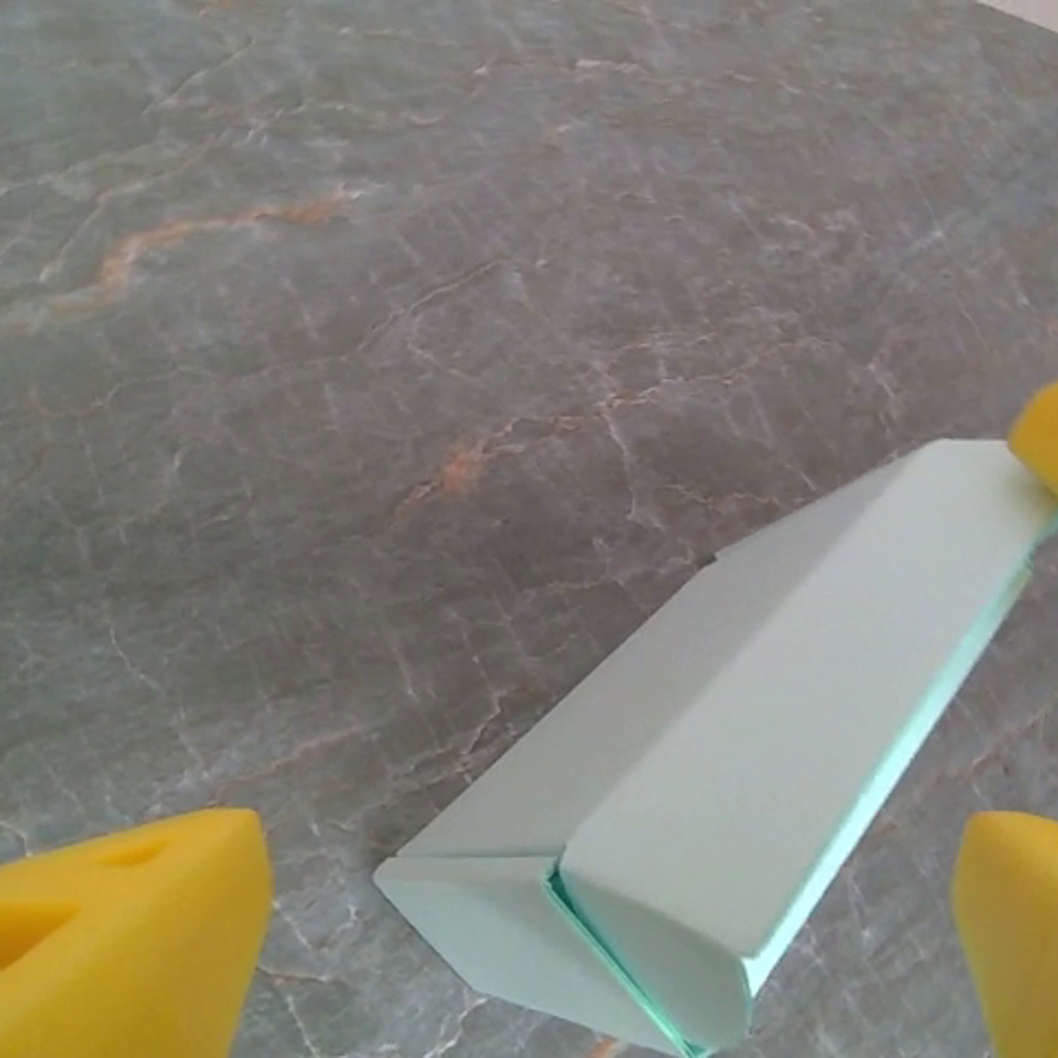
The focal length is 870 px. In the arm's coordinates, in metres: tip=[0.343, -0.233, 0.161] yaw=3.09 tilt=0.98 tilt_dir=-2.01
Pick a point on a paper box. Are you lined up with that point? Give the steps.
Paper box: pixel (787, 728)
Spot straight below the gripper: (322, 892)
Offset right in the image ~ 0.051 m
Offset up in the image ~ 0.023 m
Image right, in the arm's axes = (cos(yaw), sin(yaw)) = (cos(3.09), sin(3.09)) = (-0.999, 0.052)
Image up, in the arm's axes = (-sin(yaw), cos(yaw)) = (-0.052, -0.999)
Move = offset right * image right + offset up * image up = 0.051 * (-0.999, 0.052) + 0.023 * (-0.052, -0.999) = (-0.052, -0.020) m
New position = tip + move = (0.343, -0.233) + (-0.052, -0.020) = (0.291, -0.253) m
Length of the move = sqrt((-0.052)**2 + (-0.020)**2) = 0.056 m
Lined up (within 0.02 m)? 0.056 >= 0.02, so no
